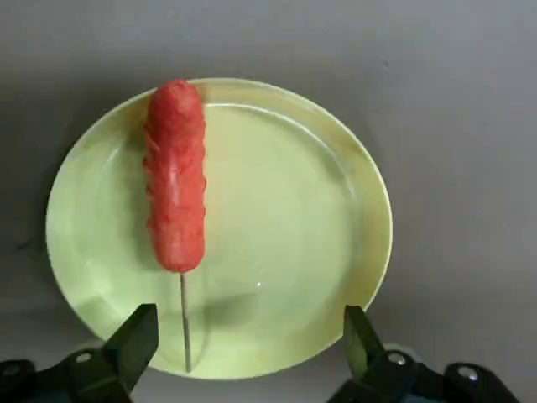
Aligning the fingers with the sausage, as seen in the wrist camera, takes a vertical move of 6.5cm up.
In the photo, the sausage is found to the left of the gripper.
For the tool tip to get to the yellow plate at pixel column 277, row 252, move it 1.2cm to the right, 1.8cm up and 4.3cm forward.
